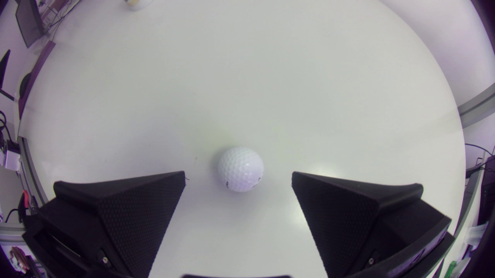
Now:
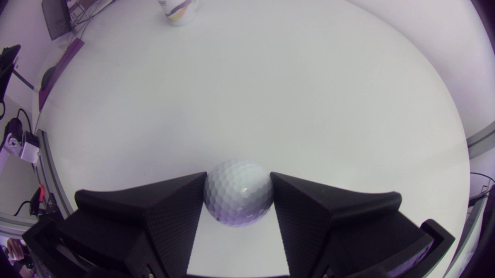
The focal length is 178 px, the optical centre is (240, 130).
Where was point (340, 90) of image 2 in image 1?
[306, 50]
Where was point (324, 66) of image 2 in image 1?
[287, 27]
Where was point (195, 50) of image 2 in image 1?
[151, 29]
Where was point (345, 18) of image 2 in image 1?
out of view
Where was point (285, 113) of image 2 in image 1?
[241, 77]
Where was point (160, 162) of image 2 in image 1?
[118, 145]
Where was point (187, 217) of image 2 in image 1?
on the gripper
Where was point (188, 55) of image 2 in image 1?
[145, 35]
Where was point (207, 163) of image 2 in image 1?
[161, 139]
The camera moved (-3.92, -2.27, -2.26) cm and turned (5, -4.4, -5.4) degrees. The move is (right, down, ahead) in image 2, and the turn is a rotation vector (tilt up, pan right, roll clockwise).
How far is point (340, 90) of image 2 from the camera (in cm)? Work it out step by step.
Match in image 1: (306, 50)
Lens distortion: too large to triangulate
Estimated depth ~ 25.2 cm
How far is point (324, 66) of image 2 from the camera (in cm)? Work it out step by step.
Match in image 1: (287, 27)
Lens distortion: too large to triangulate
Estimated depth ~ 27.1 cm
